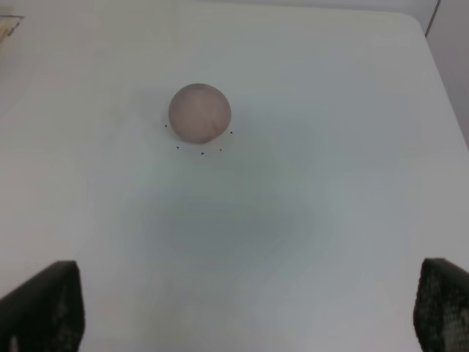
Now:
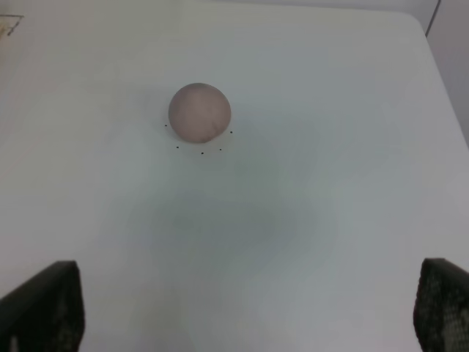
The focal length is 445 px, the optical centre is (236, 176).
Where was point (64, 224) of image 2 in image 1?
[64, 224]
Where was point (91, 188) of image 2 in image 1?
[91, 189]
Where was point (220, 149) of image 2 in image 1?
[221, 150]
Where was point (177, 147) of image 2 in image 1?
[177, 147]
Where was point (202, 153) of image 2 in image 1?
[202, 154]
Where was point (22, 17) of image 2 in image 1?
[22, 17]
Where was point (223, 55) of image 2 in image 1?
[223, 56]
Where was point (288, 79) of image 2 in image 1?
[288, 80]
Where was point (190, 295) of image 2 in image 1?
[190, 295]
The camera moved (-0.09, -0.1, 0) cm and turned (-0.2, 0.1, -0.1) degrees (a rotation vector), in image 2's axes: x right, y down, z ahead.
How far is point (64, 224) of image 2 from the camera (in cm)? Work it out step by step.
Match in image 1: (64, 224)
Lens distortion: small
Without the rotation = (64, 224) rotated by (0.2, -0.1, 0.1) degrees = (63, 222)
Shift in y = 222 - 224 = -2 px, too small to triangulate
Depth by eye: about 38.5 cm
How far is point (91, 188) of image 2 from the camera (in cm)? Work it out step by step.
Match in image 1: (91, 189)
Lens distortion: small
Without the rotation = (91, 189) rotated by (0.2, -0.1, 0.1) degrees = (90, 187)
Shift in x = 90 - 91 = -1 px, too small to triangulate
Depth by eye: about 41.0 cm
